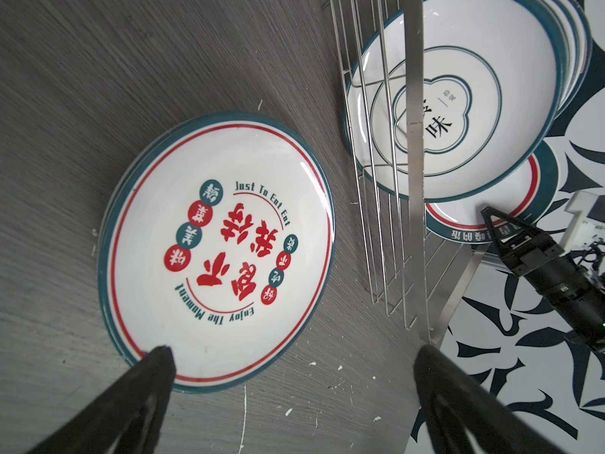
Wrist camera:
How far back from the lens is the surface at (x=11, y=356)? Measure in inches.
Depth: 5.7 in.
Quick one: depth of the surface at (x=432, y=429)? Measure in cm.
8.9 cm from the camera.
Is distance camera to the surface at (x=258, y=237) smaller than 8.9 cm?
no
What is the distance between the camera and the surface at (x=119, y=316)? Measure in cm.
About 14.2 cm from the camera.
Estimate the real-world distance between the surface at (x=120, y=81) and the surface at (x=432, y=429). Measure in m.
They're about 0.229 m apart.
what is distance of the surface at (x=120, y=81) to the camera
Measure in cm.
Roughly 15.4 cm from the viewpoint.
